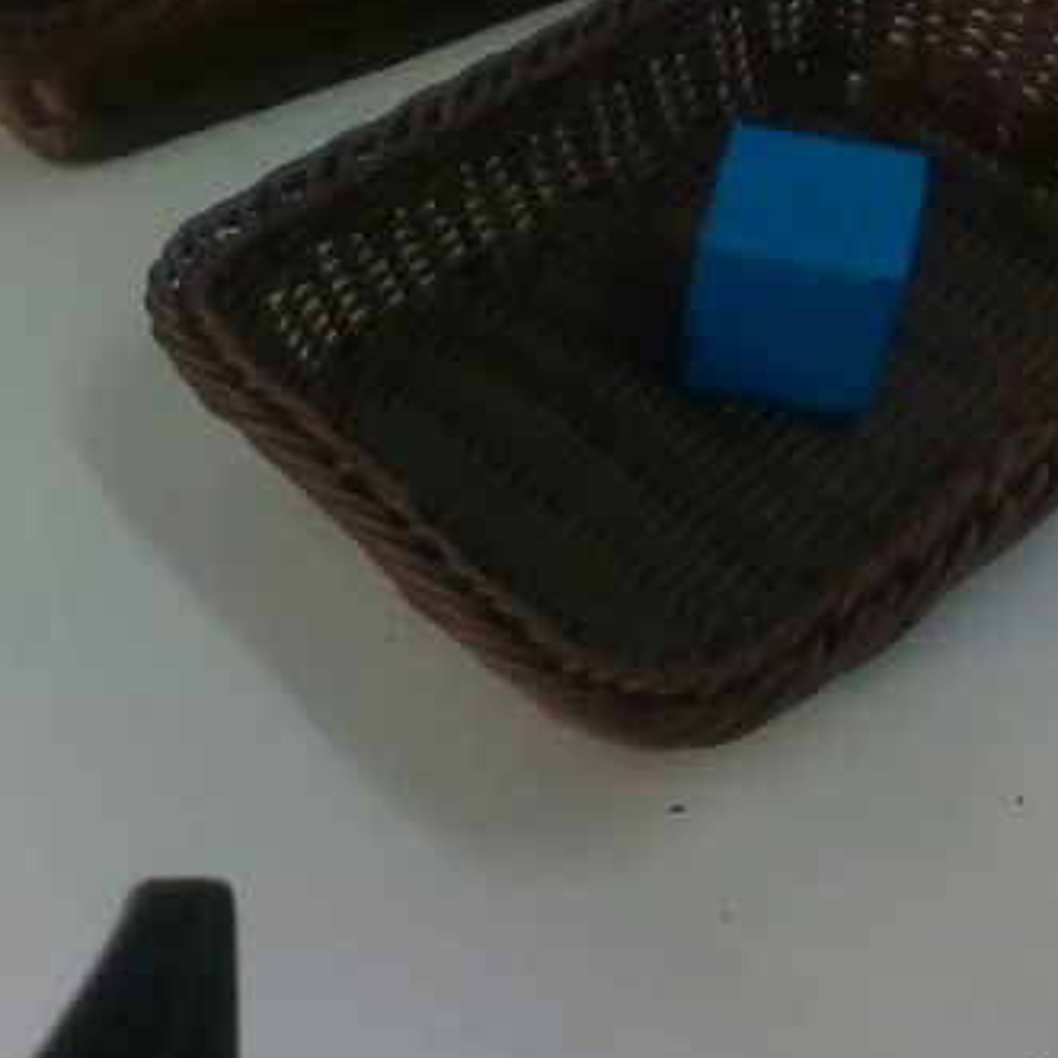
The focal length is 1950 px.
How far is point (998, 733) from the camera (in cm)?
46.3
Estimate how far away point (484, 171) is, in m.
0.536
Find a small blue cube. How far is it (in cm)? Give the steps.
Position in the image: (807, 247)
Edge pixels: (775, 404), (829, 137)
Apparent size = √((829 - 775)² + (404 - 137)²) = 272 px
Real size ≈ 6.9 cm
Distance from the camera = focal length × real size / apparent size = 1950 × 6.9 / 272 = 49.5 cm
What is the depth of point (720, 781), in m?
0.458
